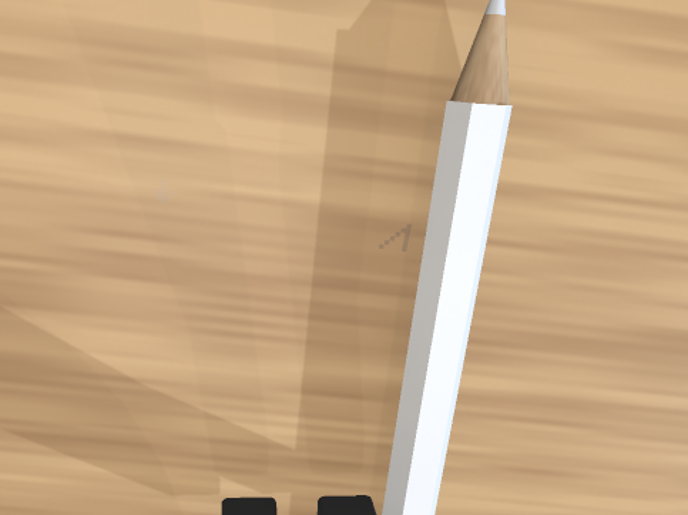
1. What lateral offset separates the pencil at x=447, y=289 from the gripper's fingertips? Measure in centimetres. Answer in a sentence.
To line the gripper up with the pencil at x=447, y=289, it needs to move 2.2 cm to the right.
2. Is the spot at x=230, y=283 within 3 cm of the gripper's line of approach? Answer yes or no.
no
3. How far ahead of your fingertips is the spot at x=398, y=84, counting only the way the gripper faces? Measure in centimetres. Answer in a sentence.
Depth-wise, along the approach, the spot at x=398, y=84 lies in front of the fingers by 0.5 cm.
4. How much more must the gripper move forward for its fingers to be level with the spot at x=230, y=283? Measure in centimetres. Answer in a sentence.
The gripper's remaining advance to be level with the spot at x=230, y=283 is 0.5 cm.
5. Distance from the jaw tips to the spot at x=517, y=214 along the approach axis? Measure in centimetres. Answer in a sentence.
The along-axis distance from the fingertips to the spot at x=517, y=214 works out to 0.5 cm.
6. Should the hand be moved left or right to match up with the spot at x=398, y=84? Answer in a sentence.
Measured against the claw, the spot at x=398, y=84 lies right.
